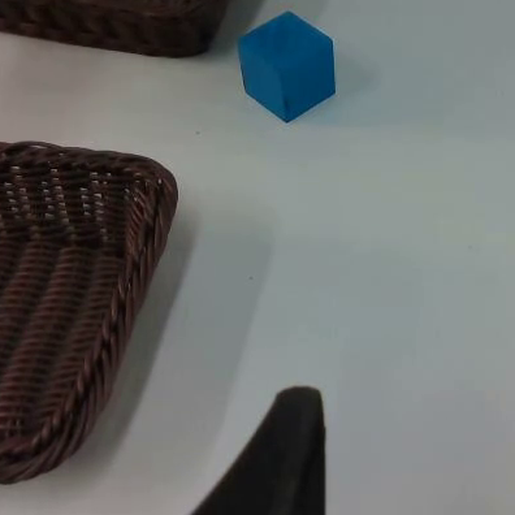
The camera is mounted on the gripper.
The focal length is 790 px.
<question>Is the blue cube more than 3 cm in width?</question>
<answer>yes</answer>
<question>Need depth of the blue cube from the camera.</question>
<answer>53.8 cm</answer>
